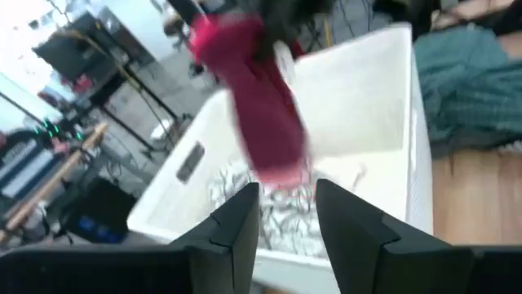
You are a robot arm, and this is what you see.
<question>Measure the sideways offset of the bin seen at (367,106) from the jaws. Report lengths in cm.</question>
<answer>15.3 centimetres right</answer>
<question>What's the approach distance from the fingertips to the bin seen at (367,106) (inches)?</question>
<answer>about 12.5 inches</answer>
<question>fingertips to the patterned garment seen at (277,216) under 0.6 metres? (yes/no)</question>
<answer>yes</answer>
